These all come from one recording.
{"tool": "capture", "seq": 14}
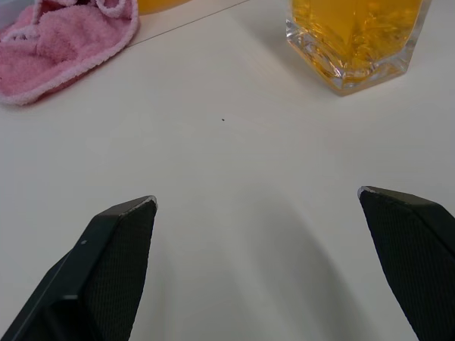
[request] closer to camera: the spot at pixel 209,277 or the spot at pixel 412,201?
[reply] spot at pixel 412,201
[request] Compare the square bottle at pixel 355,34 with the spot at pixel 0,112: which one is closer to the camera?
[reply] square bottle at pixel 355,34
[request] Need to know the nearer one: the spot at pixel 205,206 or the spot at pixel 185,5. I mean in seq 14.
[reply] spot at pixel 205,206
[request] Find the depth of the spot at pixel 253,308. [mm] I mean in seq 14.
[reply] 126
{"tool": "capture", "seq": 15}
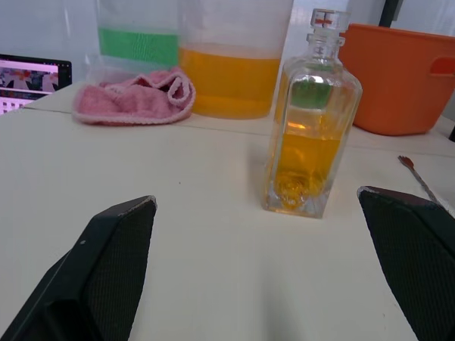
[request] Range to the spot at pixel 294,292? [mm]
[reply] 181
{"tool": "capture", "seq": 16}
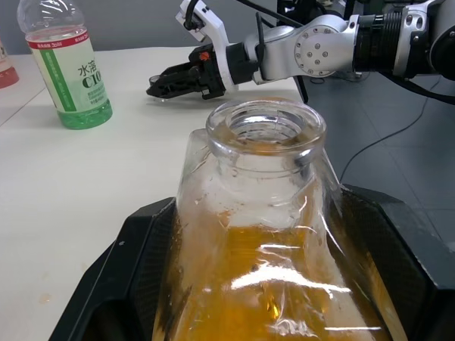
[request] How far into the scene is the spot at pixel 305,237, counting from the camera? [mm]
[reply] 80
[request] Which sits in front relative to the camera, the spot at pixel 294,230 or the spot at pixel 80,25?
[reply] spot at pixel 294,230
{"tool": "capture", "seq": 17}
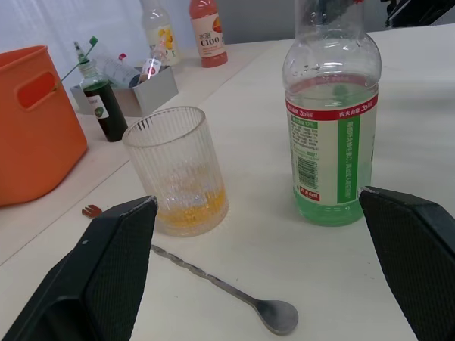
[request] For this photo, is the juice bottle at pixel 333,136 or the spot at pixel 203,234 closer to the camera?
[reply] juice bottle at pixel 333,136
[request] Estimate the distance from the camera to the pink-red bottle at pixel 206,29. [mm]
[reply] 638
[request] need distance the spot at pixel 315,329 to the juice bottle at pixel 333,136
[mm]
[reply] 120
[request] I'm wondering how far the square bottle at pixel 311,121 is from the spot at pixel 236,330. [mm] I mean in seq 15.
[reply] 152
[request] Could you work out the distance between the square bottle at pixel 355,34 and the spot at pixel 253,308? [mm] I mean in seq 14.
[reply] 160
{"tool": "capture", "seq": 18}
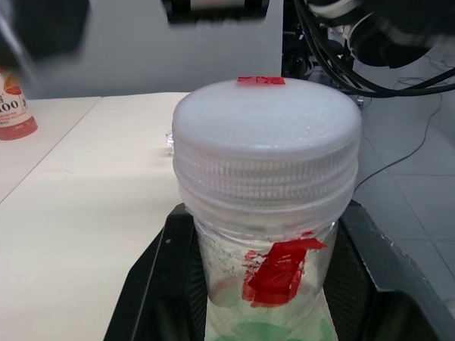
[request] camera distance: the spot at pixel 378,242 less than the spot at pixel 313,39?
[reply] yes
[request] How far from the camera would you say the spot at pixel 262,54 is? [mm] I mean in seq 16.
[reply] 343
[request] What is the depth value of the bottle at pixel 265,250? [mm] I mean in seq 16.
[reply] 78
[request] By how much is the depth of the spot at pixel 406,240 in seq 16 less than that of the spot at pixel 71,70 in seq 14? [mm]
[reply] 207
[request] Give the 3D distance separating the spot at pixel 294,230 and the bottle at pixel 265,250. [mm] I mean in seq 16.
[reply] 10
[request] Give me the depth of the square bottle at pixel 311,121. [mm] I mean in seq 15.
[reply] 226
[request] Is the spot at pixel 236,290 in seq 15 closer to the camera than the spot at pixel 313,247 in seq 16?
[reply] no
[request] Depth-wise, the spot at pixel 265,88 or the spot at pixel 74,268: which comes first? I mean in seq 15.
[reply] spot at pixel 74,268
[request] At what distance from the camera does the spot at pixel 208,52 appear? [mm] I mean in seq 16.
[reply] 354
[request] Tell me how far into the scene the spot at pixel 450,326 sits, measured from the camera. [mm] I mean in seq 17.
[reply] 61
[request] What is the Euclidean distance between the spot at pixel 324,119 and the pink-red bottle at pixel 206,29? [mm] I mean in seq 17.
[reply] 530
